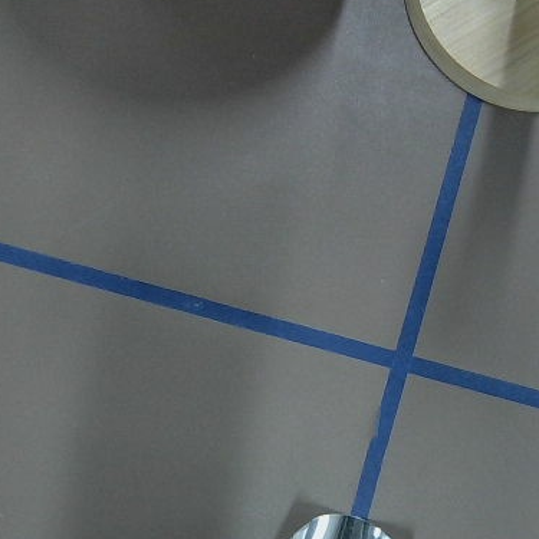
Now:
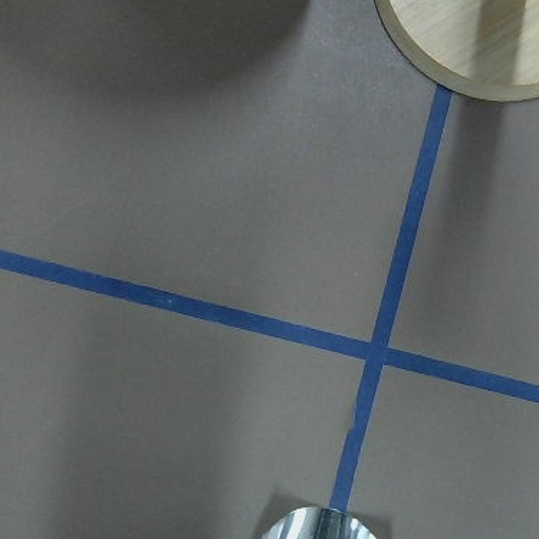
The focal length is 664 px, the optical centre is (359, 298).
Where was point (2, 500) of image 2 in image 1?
[25, 501]
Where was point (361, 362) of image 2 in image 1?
[386, 370]
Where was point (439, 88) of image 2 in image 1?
[469, 97]
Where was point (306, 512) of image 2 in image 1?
[329, 519]
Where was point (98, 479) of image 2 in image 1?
[121, 481]
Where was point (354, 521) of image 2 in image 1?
[376, 529]
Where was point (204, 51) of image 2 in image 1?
[236, 55]
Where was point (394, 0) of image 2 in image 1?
[426, 9]
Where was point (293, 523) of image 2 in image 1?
[316, 530]
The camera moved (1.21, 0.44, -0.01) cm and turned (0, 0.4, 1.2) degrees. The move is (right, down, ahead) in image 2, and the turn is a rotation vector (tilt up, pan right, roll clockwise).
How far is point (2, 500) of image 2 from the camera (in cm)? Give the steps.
In image 1: (25, 501)
Lens distortion: small
Without the rotation = (25, 501) rotated by (0, -0.4, -1.2) degrees = (24, 509)
Disparity in x = 24 - 2 = 22 px
Pixels from centre = 24 - 359 = -335 px
Depth = (focal length * move right - pixels from centre * move ahead) / disparity = (664 * 1.21 - (-335) * (-0.01)) / 22 = (803.44 - 3.35) / 22 = 800.09 / 22 = 36.4 cm
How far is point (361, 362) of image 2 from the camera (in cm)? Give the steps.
In image 1: (386, 370)
Lens distortion: small
Without the rotation = (386, 370) rotated by (0, -0.4, -1.2) degrees = (383, 369)
Disparity in x = 383 - 361 = 22 px
Pixels from centre = 383 - 359 = 24 px
Depth = (focal length * move right - pixels from centre * move ahead) / disparity = (664 * 1.21 - 24 * (-0.01)) / 22 = (803.44 - (-0.24)) / 22 = 803.68 / 22 = 36.5 cm
